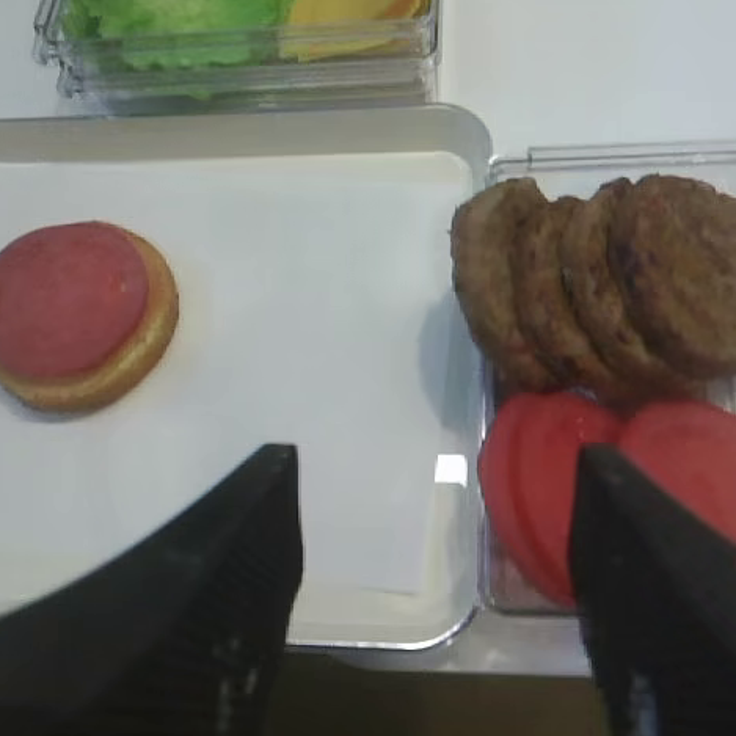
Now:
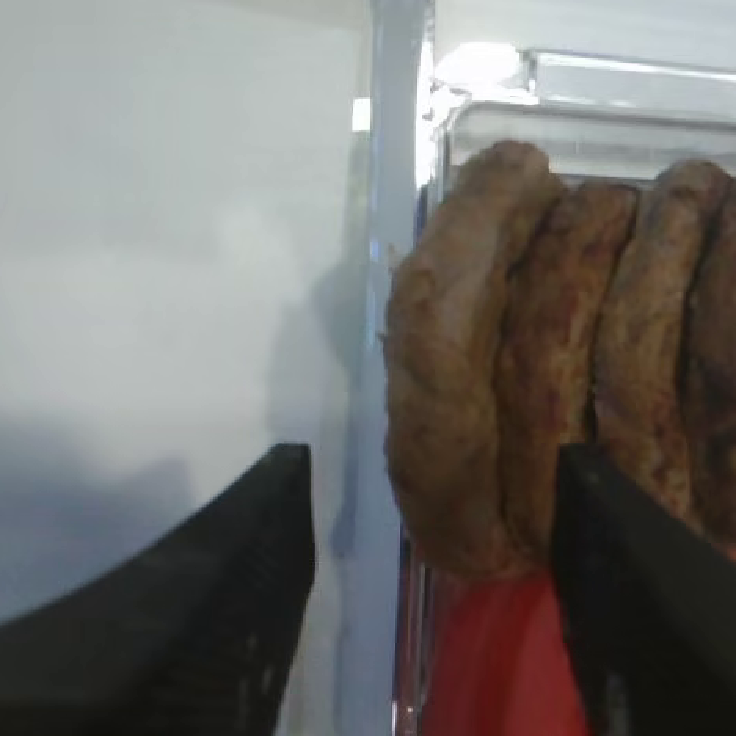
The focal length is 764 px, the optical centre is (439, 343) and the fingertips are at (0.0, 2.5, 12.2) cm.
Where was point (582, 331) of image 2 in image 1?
[550, 235]
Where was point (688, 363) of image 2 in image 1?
[609, 245]
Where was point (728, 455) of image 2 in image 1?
[635, 281]
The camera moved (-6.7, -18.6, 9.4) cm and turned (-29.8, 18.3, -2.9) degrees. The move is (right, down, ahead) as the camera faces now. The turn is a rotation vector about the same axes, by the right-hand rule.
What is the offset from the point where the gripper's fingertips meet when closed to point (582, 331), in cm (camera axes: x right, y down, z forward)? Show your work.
Match in image 1: (550, 235)
Lens distortion: small
With the camera's turn undone = (550, 235) rotated by (29.8, -18.3, 2.9) degrees = (313, -255)
Shift in y = -255 − 331 = -586 px
Pixels from centre = -255 − 343 = -598 px
Depth = (focal length × move down − pixels from centre × move ahead) ÷ shift = (764 × (-18.6) − (-598) × 9.4) ÷ (-586) = (-14210.4 − (-5621.2)) ÷ (-586) = -8589.2 ÷ (-586) = 14.7 cm
Right of the camera = (x − centre x) × depth ÷ focal length = (582 − 439) × 14.7 ÷ 764 = 2.8 cm
Down from the camera = (y − centre y) × depth ÷ focal length = (331 − 343) × 14.7 ÷ 764 = -0.2 cm
From the fingertips = (right, down, depth) − fingertips = (2.8, -0.2, 14.7) − (0.0, 2.5, 12.2) = (2.8, -2.7, 2.5) cm
Would the fingertips close on that exact spot? no
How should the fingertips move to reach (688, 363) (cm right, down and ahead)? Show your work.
Match in image 1: (609, 245)
Lens distortion: small
With the camera's turn undone = (609, 245) rotated by (29.8, -18.3, 2.9) degrees = (384, -225)
Shift in y = -225 − 363 = -588 px
Pixels from centre = -225 − 343 = -568 px
Depth = (focal length × move down − pixels from centre × move ahead) ÷ shift = (764 × (-18.6) − (-568) × 9.4) ÷ (-588) = (-14210.4 − (-5339.2)) ÷ (-588) = -8871.2 ÷ (-588) = 15.1 cm
Right of the camera = (x − centre x) × depth ÷ focal length = (688 − 439) × 15.1 ÷ 764 = 4.9 cm
Down from the camera = (y − centre y) × depth ÷ focal length = (363 − 343) × 15.1 ÷ 764 = 0.4 cm
From the fingertips = (right, down, depth) − fingertips = (4.9, 0.4, 15.1) − (0.0, 2.5, 12.2) = (4.9, -2.1, 2.9) cm
Would the fingertips close on that exact spot? no
